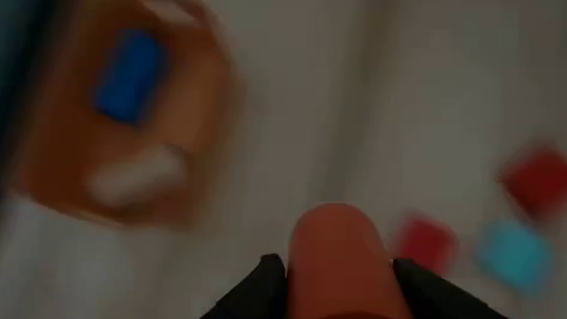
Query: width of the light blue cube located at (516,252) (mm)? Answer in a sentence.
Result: The estimated width of the light blue cube located at (516,252) is 41 mm.
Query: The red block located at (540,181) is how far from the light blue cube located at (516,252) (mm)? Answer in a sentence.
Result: A string stretched from the light blue cube located at (516,252) to the red block located at (540,181) would measure 45 mm.
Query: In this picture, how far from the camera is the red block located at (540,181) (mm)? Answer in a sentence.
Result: Along the camera's viewing axis, the red block located at (540,181) is 232 mm out.
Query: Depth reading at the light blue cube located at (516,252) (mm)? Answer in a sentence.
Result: The light blue cube located at (516,252) appears at a camera distance of 228 mm.
